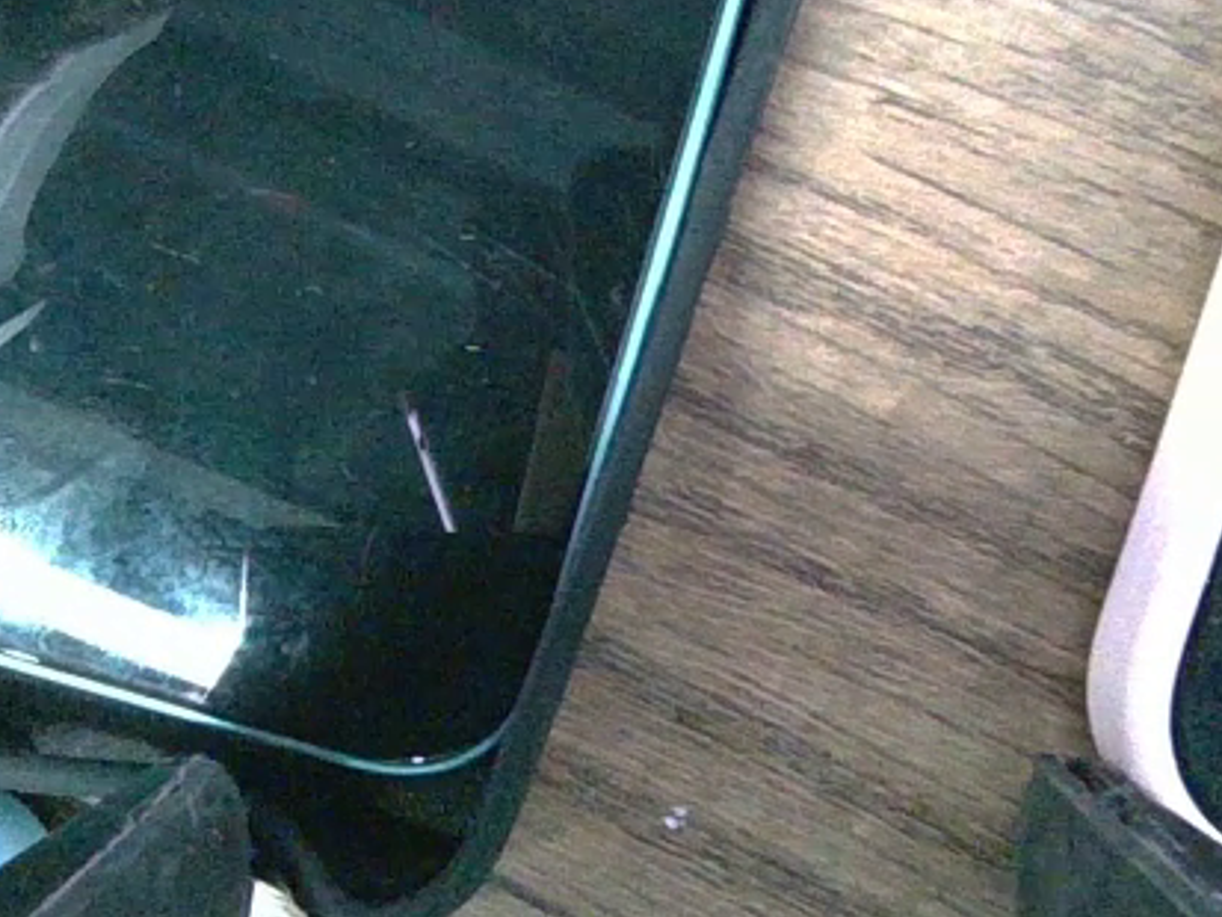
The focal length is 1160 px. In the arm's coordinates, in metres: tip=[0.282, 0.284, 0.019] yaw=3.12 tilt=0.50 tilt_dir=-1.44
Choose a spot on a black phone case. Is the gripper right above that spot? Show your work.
Black phone case: pixel (377, 856)
Spot straight below the gripper: (636, 813)
Error right in the image ≈ -0.021 m
Error up in the image ≈ -0.002 m
Image right, in the arm's axes = (cos(yaw), sin(yaw)) = (cos(3.12), sin(3.12)) = (-1.000, 0.022)
Image up, in the arm's axes = (-sin(yaw), cos(yaw)) = (-0.022, -1.000)
Move = error right · image right + error up · image up = -0.021 · (-1.000, 0.022) + (-0.002) · (-0.022, -1.000) = (0.021, 0.002) m
New position = tip + move = (0.282, 0.284) + (0.021, 0.002) = (0.303, 0.286) m
Distance to move = √(0.021² + 0.002²) = 0.021 m
Lined up (within 0.02 m)? 0.021 ≥ 0.02, so no
